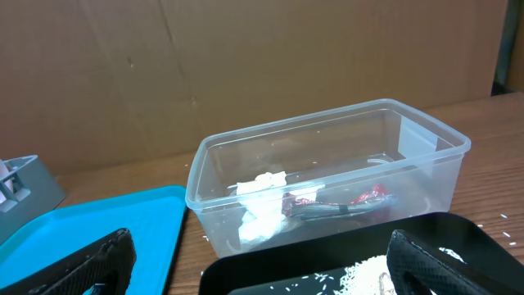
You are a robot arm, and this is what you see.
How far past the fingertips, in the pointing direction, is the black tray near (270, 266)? 12.9 centimetres
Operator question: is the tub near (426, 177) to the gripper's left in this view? Nope
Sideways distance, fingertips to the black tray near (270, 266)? 1.1 centimetres right
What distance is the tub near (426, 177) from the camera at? 28.1 centimetres
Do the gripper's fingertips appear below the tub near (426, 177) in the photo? Yep
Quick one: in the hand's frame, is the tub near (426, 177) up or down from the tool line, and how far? 7.6 centimetres down
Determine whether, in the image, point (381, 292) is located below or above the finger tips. Below
